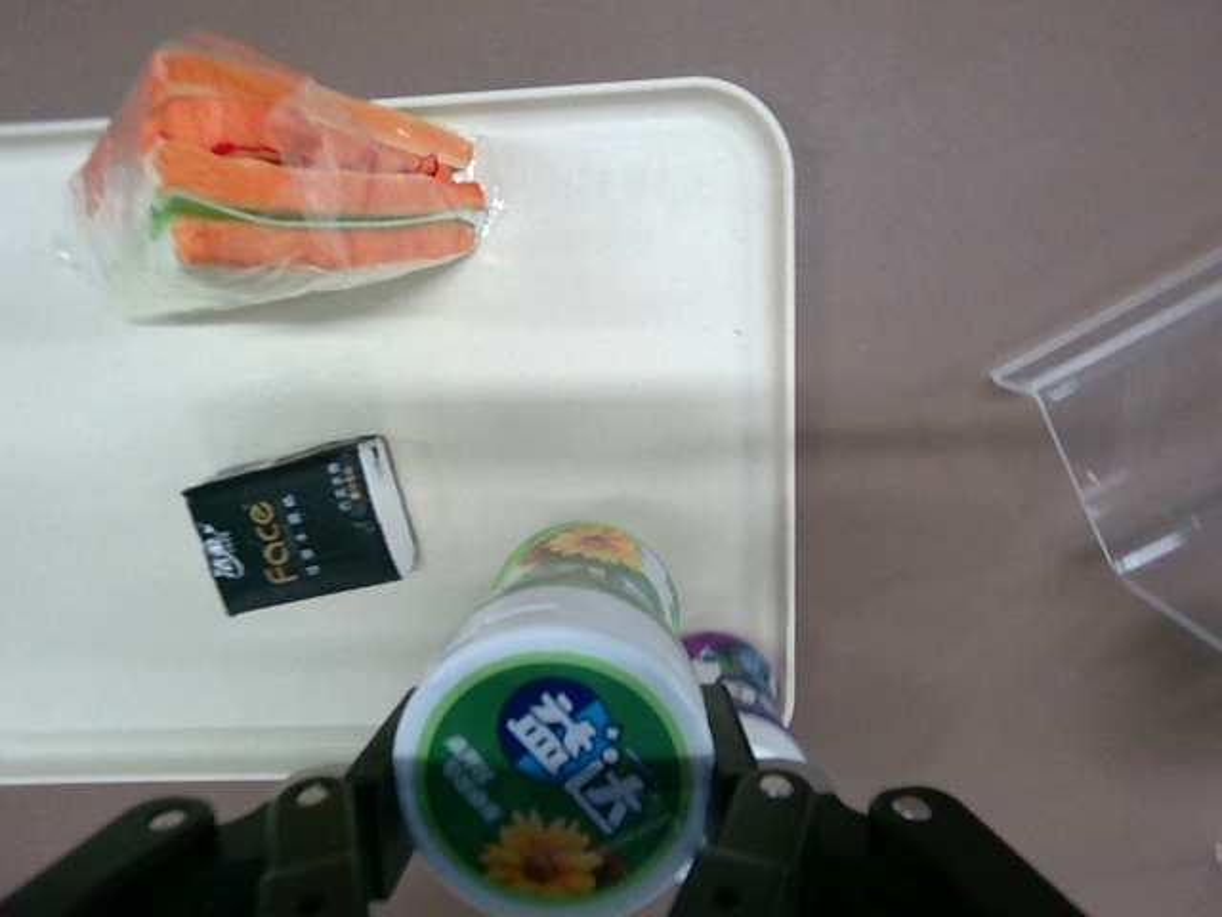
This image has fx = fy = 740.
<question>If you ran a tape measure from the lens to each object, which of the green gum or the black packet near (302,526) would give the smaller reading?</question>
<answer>the green gum</answer>
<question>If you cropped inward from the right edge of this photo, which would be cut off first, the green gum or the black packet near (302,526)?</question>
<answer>the green gum</answer>
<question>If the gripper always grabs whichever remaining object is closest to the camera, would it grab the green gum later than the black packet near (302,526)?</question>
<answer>no</answer>
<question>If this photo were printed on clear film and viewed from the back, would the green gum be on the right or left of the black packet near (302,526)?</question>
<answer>left</answer>
